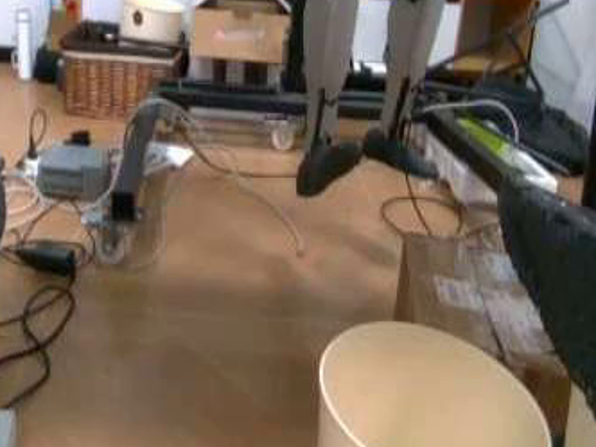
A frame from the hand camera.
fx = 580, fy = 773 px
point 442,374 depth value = 75 centimeters
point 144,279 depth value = 127 centimeters
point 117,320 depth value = 114 centimeters
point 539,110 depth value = 219 centimeters
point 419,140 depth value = 217 centimeters
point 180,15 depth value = 209 centimeters
